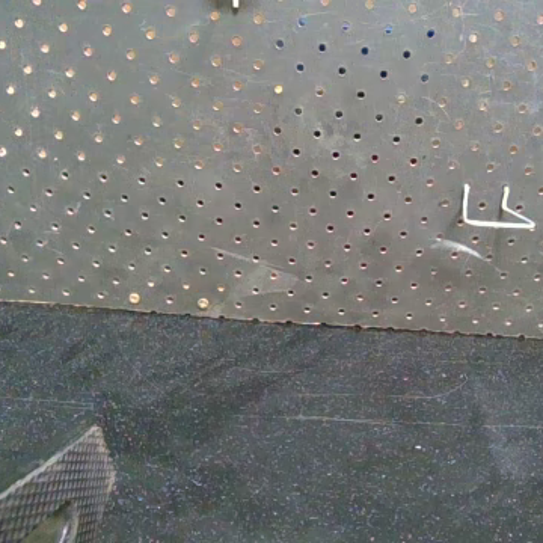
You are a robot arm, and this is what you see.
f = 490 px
To get to the hook at (527, 225) in this view, which way must the pegboard at (187, 157) slide, left or right?
right

Advancing 0.62 m: do the gripper fingertips pass the hook at (527, 225)? Write 1 for yes and 0 for no.
1

Would the gripper's fingertips stop short of the pegboard at (187, 157) on a forward move of 0.53 m? Write 1 for yes and 0 for no.
0

